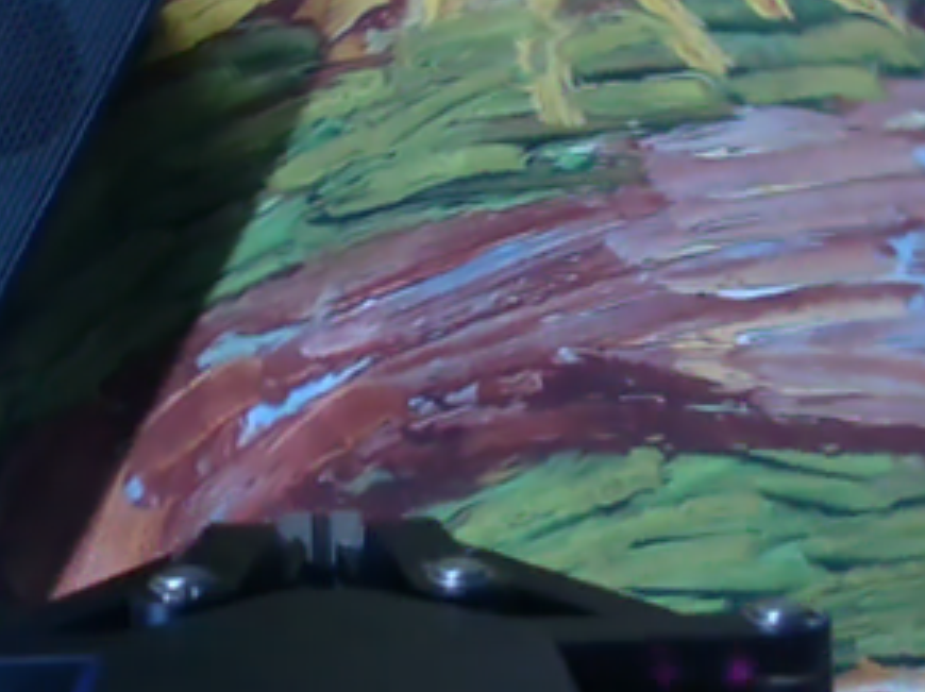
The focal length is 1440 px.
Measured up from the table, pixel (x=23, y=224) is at five centimetres.
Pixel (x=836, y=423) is zero centimetres above the table.
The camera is forty centimetres above the table.
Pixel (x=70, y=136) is five centimetres above the table.
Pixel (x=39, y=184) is five centimetres above the table.
